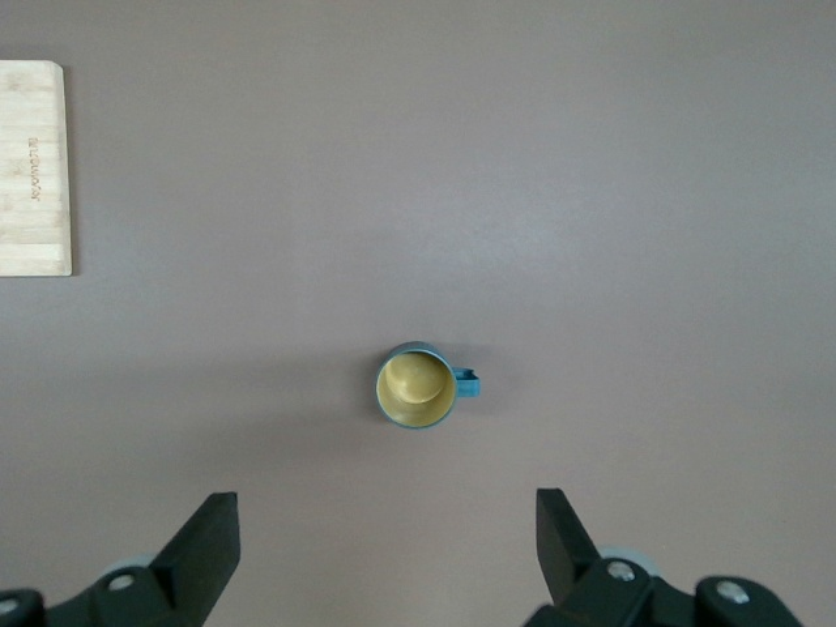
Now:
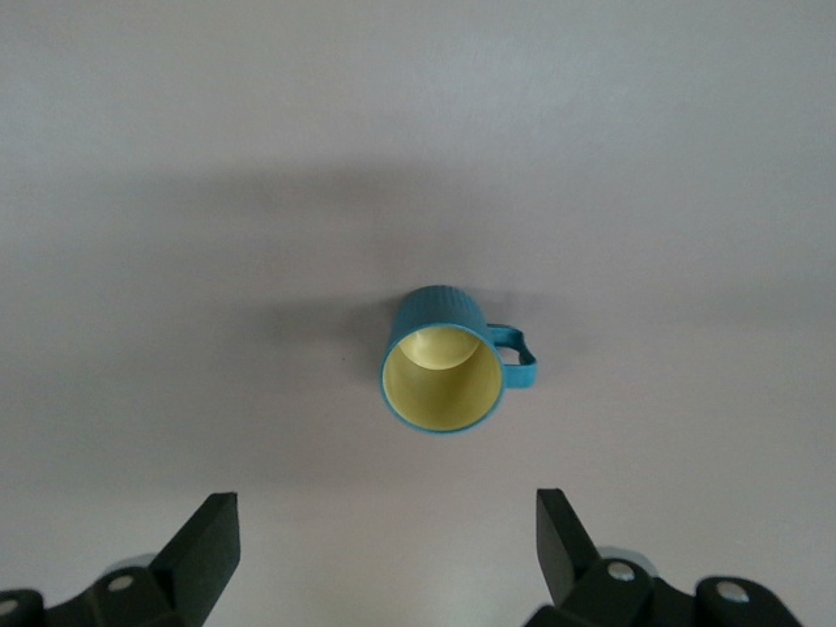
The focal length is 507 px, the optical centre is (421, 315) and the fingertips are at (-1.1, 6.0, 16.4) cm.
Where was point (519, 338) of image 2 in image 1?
[470, 374]
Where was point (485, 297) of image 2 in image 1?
[446, 348]
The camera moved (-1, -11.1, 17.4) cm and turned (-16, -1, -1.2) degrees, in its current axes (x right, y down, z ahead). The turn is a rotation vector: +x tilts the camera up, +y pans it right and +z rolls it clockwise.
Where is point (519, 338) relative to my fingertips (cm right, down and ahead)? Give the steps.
Same point in image 1: (470, 374)
Lens distortion: small
Without the rotation = (470, 374) rotated by (16, 1, 1.2) degrees = (480, 233)
Disparity in y = 233 - 338 = -105 px
Pixels from centre = 233 - 315 = -82 px
Depth = (focal length × move down - pixels from centre × move ahead) / disparity = (507 × (-11.1) - (-82) × 17.4) / (-105) = (-5627.7 - (-1426.8)) / (-105) = -4200.9 / (-105) = 40.0 cm
Right of the camera = (x - centre x) × depth / focal length = (519 - 421) × 40.0 / 507 = 7.7 cm
Down from the camera = (y - centre y) × depth / focal length = (338 - 315) × 40.0 / 507 = 1.8 cm
From the fingertips = (right, down, depth) - fingertips = (7.7, 1.8, 40.0) - (-1.1, 6.0, 16.4) = (8.8, -4.2, 23.6) cm
Between the fingers? no
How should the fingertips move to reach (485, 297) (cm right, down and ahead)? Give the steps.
Same point in image 1: (446, 348)
Lens distortion: small
Without the rotation = (446, 348) rotated by (16, 1, 1.2) degrees = (456, 205)
Disparity in y = 205 - 297 = -92 px
Pixels from centre = 205 - 315 = -110 px
Depth = (focal length × move down - pixels from centre × move ahead) / disparity = (507 × (-11.1) - (-110) × 17.4) / (-92) = (-5627.7 - (-1914)) / (-92) = -3713.7 / (-92) = 40.4 cm
Right of the camera = (x - centre x) × depth / focal length = (485 - 421) × 40.4 / 507 = 5.1 cm
Down from the camera = (y - centre y) × depth / focal length = (297 - 315) × 40.4 / 507 = -1.4 cm
From the fingertips = (right, down, depth) - fingertips = (5.1, -1.4, 40.4) - (-1.1, 6.0, 16.4) = (6.2, -7.4, 24.0) cm
Between the fingers? no
